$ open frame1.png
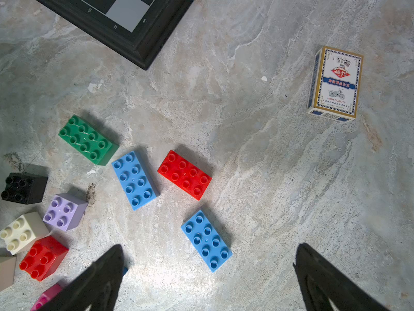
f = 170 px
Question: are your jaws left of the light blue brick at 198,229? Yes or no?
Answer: no

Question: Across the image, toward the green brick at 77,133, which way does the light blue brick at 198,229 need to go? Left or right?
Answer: left

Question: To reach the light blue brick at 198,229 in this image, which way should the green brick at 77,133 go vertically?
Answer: down

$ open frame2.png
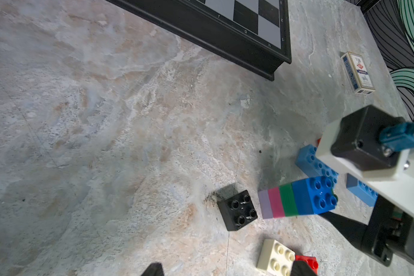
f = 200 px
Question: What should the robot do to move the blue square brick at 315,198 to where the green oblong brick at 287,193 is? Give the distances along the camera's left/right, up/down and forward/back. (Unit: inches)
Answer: 0.8 inches left, 0.1 inches up, 0.8 inches forward

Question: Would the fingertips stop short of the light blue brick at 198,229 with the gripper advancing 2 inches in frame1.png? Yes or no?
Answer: yes

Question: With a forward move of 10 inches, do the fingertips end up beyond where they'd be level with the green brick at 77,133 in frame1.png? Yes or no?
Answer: yes

